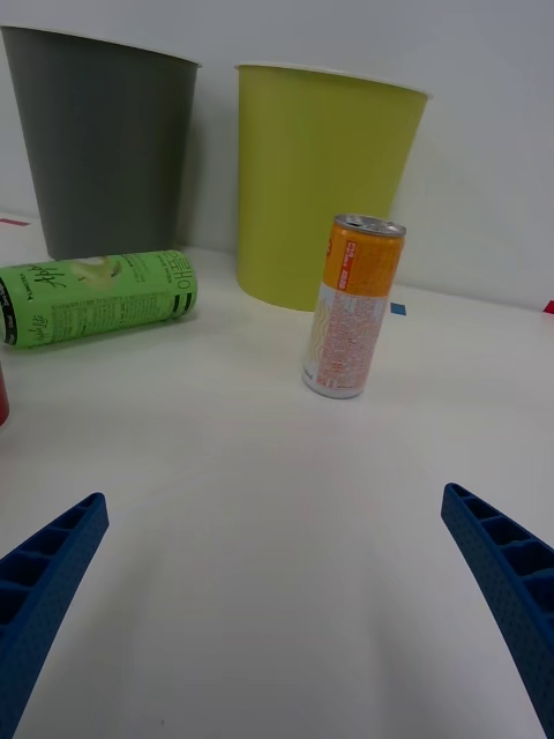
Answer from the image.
**How far away from the viewer does the spot at (229, 681) sit in inches? A rough figure will do.**
7 inches

**Does the spot at (366, 434) appear closer to the camera than the spot at (494, 39) in this picture?**
Yep

**The spot at (263, 515) is how far from the camera in inches? A rough figure will do.**
10 inches

